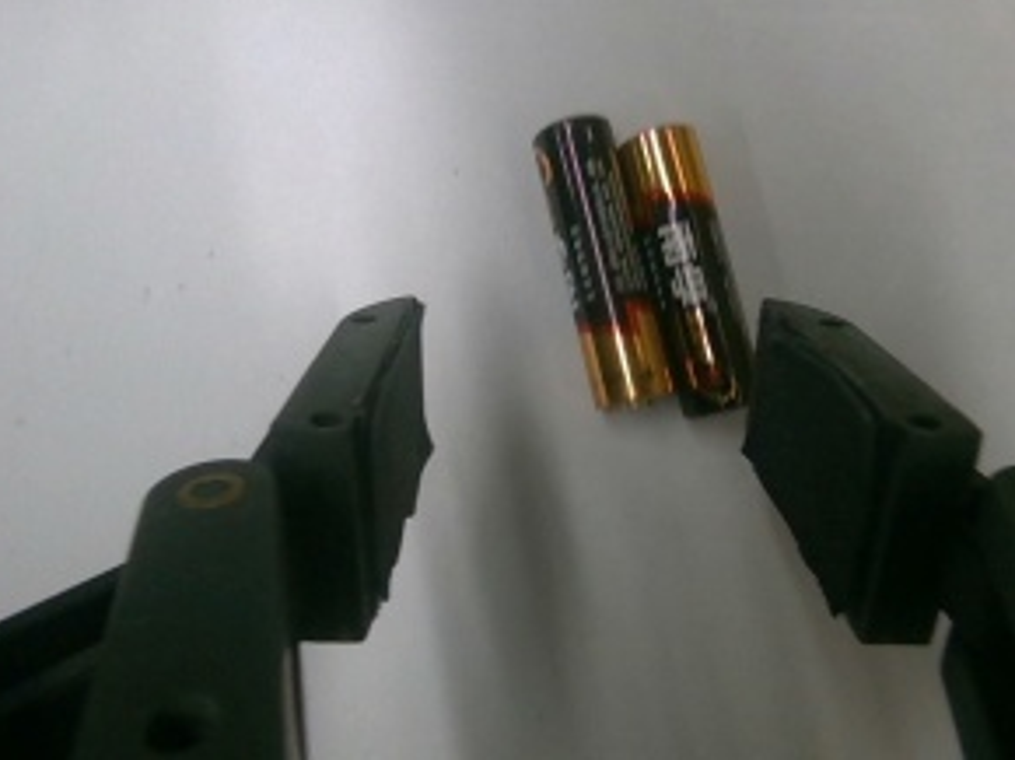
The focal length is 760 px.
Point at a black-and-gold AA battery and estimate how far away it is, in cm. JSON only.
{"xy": [617, 337], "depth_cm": 12.5}
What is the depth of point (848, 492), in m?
0.078
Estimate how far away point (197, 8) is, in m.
0.142
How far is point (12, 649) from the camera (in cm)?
6.1
